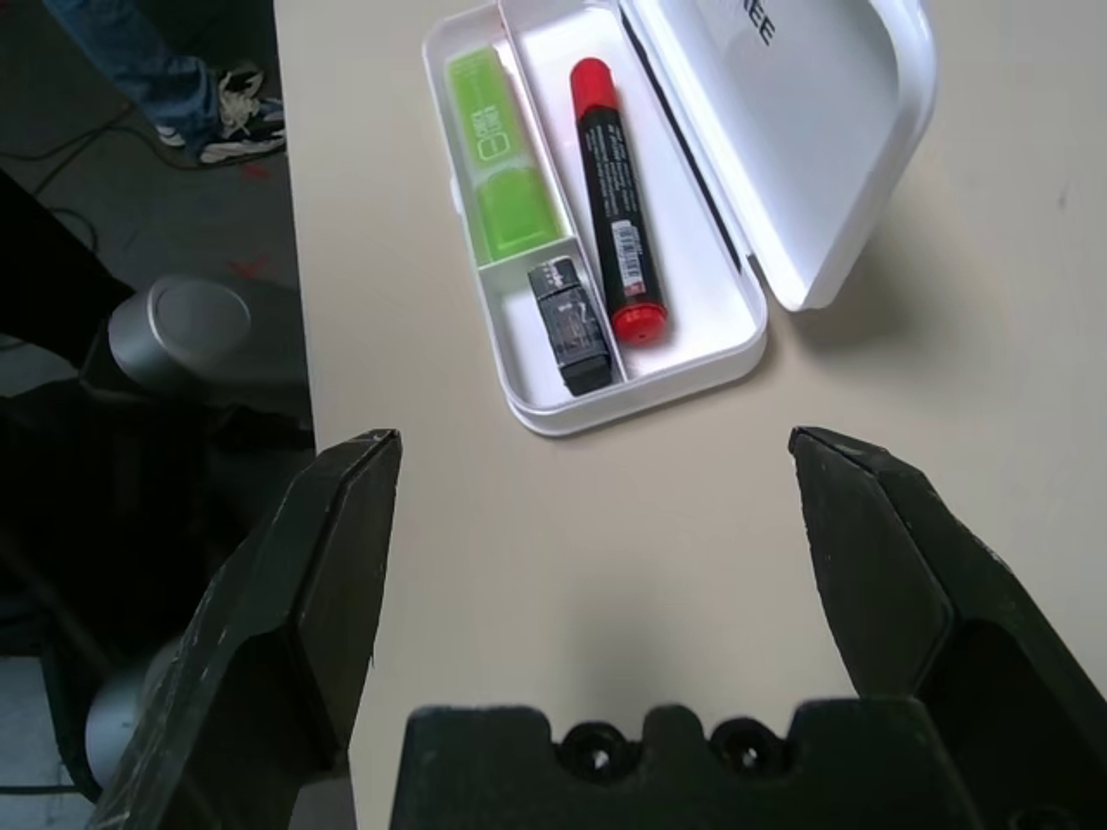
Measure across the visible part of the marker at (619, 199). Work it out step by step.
Actual size ≈ 1.7 cm
Edges: (590, 207), (639, 195)
Size in pixels = √((639 − 590)² + (207 − 195)²) = 50 px
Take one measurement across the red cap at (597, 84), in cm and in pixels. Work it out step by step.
Actual size ≈ 1.6 cm
Edges: (572, 90), (613, 81)
Size in pixels = √((613 − 572)² + (90 − 81)²) = 42 px
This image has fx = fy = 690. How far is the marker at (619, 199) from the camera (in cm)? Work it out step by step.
Depth = focal length × actual size / size in pixels = 690 × 1.7 / 50 = 23.5 cm
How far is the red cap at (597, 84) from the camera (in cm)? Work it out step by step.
Depth = focal length × actual size / size in pixels = 690 × 1.6 / 42 = 26.3 cm
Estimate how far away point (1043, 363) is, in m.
0.194
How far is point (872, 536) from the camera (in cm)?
9.4
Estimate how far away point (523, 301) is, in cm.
24.1
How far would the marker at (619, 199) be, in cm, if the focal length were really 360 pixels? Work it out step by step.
Depth = focal length × actual size / size in pixels = 360 × 1.7 / 50 = 12.2 cm
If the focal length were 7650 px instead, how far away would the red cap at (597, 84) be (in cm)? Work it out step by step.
Depth = focal length × actual size / size in pixels = 7650 × 1.6 / 42 = 291.4 cm
